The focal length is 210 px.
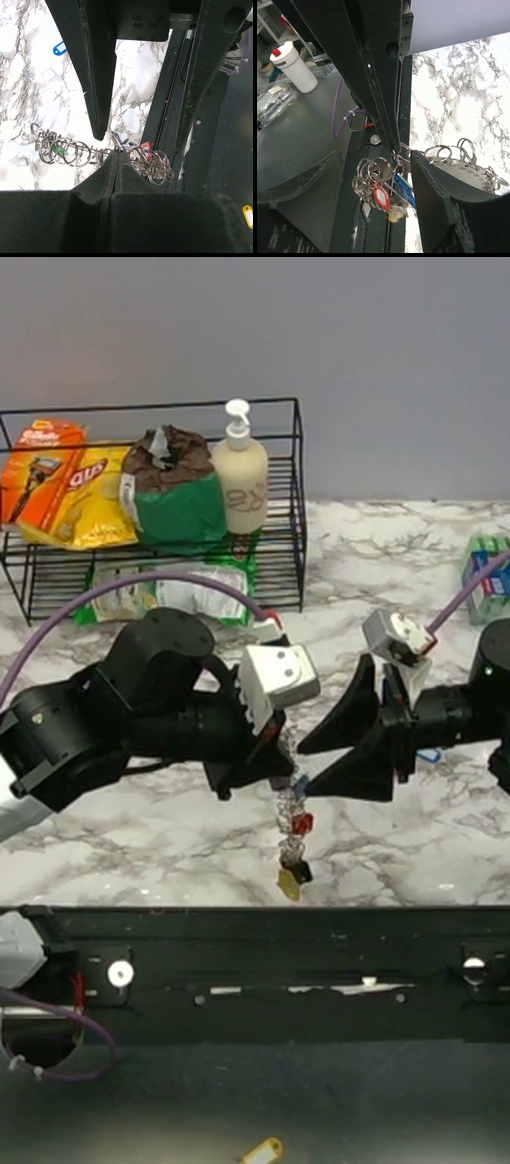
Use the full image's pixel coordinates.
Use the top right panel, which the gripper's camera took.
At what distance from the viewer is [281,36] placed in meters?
2.476

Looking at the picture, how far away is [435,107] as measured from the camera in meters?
0.536

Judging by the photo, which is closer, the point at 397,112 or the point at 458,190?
the point at 458,190

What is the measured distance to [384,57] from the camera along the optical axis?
117 mm

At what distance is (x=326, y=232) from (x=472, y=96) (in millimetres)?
498

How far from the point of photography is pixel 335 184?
126 mm

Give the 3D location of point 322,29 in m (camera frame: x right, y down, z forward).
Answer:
(-0.029, -0.046, 0.097)

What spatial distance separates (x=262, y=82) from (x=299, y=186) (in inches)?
113.60

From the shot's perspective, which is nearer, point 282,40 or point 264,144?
point 264,144

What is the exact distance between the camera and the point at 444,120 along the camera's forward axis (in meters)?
0.502

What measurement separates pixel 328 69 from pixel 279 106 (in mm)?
226

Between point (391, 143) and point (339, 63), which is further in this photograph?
point (391, 143)

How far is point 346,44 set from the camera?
0.348 ft

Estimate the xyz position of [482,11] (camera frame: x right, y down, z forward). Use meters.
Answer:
(0.293, -0.339, 0.603)

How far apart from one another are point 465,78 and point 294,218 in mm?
574

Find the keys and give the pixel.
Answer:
[381,197]

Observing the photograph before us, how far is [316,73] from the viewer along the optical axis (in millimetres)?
833

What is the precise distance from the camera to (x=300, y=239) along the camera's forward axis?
7.5 centimetres
